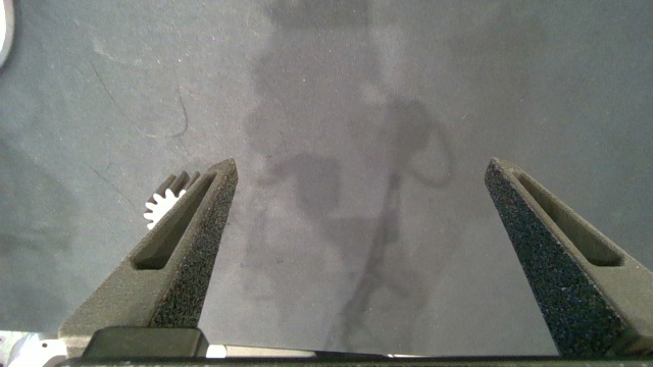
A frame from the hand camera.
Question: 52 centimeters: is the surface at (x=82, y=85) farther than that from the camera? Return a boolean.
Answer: false

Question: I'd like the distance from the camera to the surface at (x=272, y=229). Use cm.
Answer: 28 centimeters

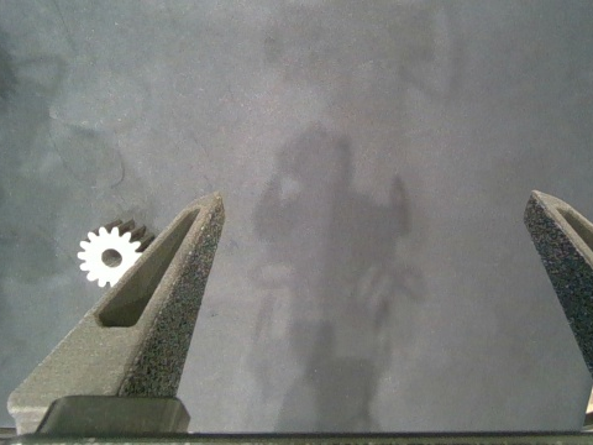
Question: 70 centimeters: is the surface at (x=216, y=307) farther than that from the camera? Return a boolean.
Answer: false

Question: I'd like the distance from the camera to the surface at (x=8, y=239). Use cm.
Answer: 36 centimeters

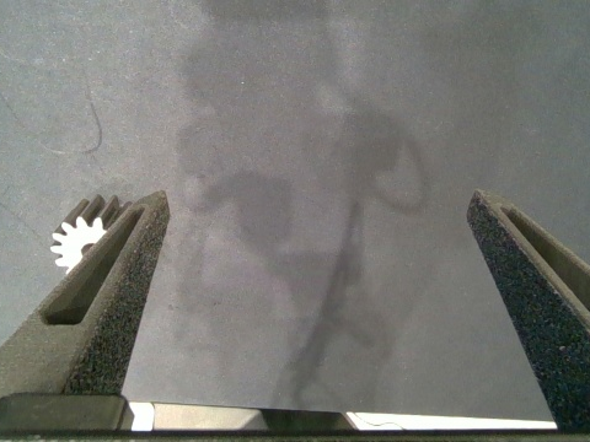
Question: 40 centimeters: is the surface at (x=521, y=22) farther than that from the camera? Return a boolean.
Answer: false

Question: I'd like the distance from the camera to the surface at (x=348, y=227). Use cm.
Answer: 27 centimeters

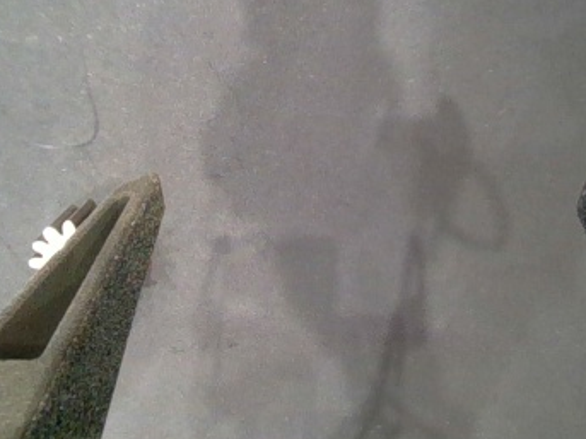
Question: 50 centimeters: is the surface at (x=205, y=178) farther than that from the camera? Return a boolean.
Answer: false

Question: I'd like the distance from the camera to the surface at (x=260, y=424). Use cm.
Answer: 34 centimeters

